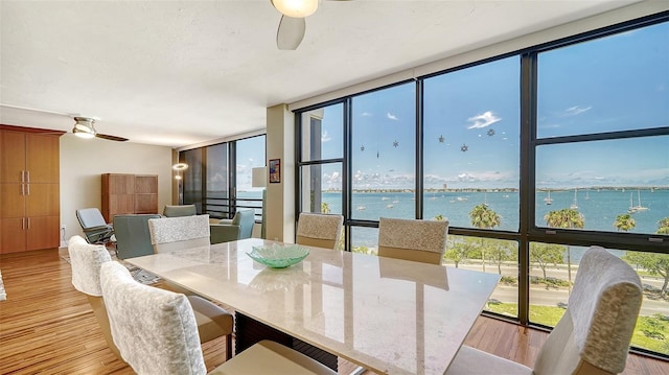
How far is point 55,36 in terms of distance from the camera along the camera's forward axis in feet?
7.40

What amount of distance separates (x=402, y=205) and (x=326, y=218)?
4.05 ft

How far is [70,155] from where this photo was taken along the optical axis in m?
6.39

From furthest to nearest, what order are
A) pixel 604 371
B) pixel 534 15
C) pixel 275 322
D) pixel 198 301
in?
pixel 534 15 → pixel 198 301 → pixel 275 322 → pixel 604 371

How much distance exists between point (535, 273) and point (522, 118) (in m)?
1.36

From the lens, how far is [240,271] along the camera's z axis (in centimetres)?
154

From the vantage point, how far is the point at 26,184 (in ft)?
18.1

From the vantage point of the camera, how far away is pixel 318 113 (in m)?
4.23

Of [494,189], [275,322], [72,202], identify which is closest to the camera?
[275,322]

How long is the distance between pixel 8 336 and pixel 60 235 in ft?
15.5

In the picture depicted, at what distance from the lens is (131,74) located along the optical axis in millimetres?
3023

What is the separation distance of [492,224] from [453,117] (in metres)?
1.14

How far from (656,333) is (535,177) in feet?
4.46

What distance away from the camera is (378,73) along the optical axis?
314 centimetres

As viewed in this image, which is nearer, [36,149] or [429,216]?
[429,216]

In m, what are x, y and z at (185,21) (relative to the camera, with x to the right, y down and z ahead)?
(-1.08, -1.21, 2.09)

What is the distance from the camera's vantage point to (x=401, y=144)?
3.34m

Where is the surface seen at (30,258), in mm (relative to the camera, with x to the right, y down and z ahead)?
(-5318, 1245, 5039)

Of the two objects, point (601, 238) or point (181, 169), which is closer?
point (601, 238)

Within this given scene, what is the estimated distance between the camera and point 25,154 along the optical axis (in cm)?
551

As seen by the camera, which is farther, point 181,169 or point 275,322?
point 181,169

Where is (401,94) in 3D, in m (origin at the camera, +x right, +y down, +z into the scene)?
(0.79, -1.08, 3.35)

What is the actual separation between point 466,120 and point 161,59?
3.00m
